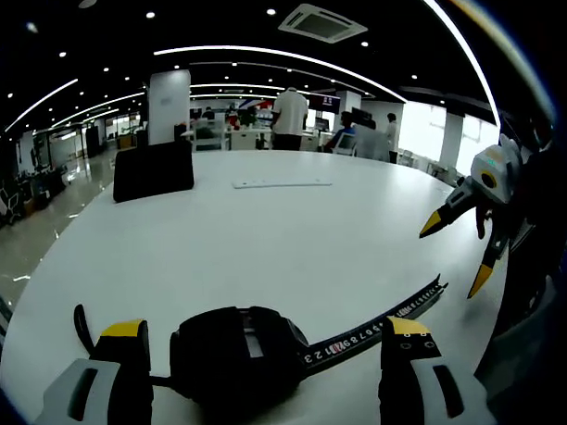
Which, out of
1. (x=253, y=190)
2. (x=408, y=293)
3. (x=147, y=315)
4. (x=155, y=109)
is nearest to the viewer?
(x=147, y=315)

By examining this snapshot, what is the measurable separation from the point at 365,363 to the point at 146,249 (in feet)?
1.01

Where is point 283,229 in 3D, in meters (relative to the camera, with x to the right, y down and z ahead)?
(0.001, 0.027, 0.321)

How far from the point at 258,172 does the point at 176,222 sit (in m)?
0.34

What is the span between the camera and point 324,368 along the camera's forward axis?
125 millimetres

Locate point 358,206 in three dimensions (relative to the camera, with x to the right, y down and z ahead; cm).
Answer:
(17.6, -1.5, 43.9)

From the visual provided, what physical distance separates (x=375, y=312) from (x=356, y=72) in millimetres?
5697

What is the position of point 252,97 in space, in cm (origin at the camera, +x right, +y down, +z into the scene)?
(-100.4, -388.3, 571.2)

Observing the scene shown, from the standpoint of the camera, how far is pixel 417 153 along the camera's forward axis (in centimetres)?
456.9

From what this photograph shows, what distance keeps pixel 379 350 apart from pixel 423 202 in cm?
61.8

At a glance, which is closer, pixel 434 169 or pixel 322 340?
pixel 322 340

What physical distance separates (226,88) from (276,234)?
679.5cm

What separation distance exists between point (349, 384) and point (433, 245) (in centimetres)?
34.1

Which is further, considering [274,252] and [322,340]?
[274,252]

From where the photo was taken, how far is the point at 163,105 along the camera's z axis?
3.75m

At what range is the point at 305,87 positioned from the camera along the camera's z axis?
5955 mm

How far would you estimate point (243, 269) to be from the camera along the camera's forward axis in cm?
22.9

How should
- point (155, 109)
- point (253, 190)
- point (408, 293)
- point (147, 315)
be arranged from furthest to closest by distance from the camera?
point (155, 109) > point (253, 190) > point (408, 293) > point (147, 315)

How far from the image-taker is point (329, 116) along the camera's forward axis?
17.000 feet

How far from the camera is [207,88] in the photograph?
5.14 meters

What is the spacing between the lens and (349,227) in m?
0.35

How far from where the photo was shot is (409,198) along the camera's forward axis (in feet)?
1.88

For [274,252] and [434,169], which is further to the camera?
[434,169]
